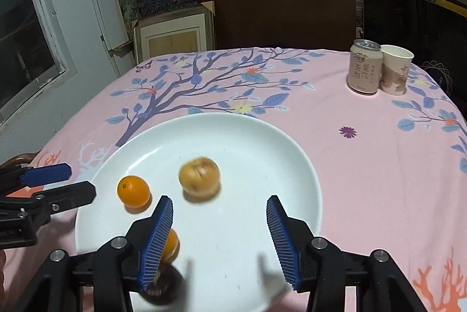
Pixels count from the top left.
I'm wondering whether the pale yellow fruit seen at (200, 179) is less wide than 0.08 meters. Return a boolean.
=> true
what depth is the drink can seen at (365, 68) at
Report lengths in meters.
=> 0.305 meters
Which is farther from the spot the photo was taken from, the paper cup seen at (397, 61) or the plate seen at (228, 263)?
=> the paper cup
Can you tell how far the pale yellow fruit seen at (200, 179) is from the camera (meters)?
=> 0.214 meters
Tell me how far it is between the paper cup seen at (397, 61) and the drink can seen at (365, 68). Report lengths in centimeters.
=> 6.9 centimeters
